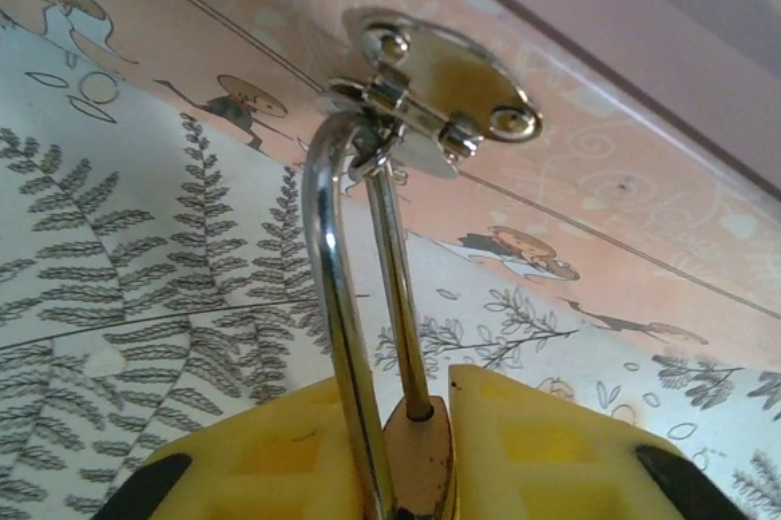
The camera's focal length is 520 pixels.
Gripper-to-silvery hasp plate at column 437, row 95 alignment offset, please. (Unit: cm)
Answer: right: 0.2 centimeters / up: 5.7 centimeters
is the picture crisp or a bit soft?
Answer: it's a bit soft and grainy, but the main things are still easy to make out.
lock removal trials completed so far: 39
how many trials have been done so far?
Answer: 39 trials
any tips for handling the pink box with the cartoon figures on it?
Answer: hold it steady, don't scratch the print
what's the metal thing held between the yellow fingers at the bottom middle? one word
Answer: padlock
